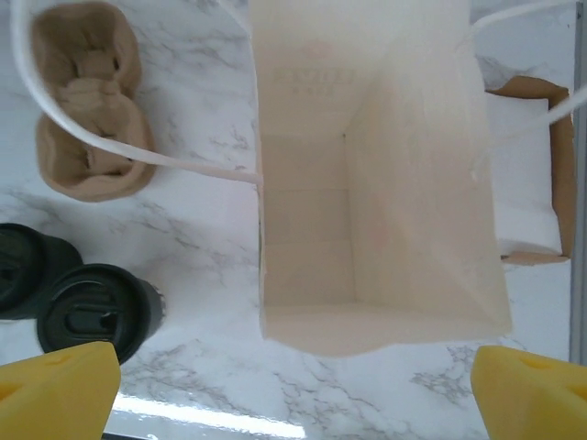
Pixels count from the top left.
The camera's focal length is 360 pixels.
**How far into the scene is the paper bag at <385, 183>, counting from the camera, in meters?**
0.315 m

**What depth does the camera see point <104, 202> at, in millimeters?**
420 mm

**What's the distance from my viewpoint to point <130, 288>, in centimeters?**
29.9 cm

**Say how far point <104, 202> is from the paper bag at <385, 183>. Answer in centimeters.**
32.0 cm

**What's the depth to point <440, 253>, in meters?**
0.224 m

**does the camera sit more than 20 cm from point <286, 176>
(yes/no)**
yes

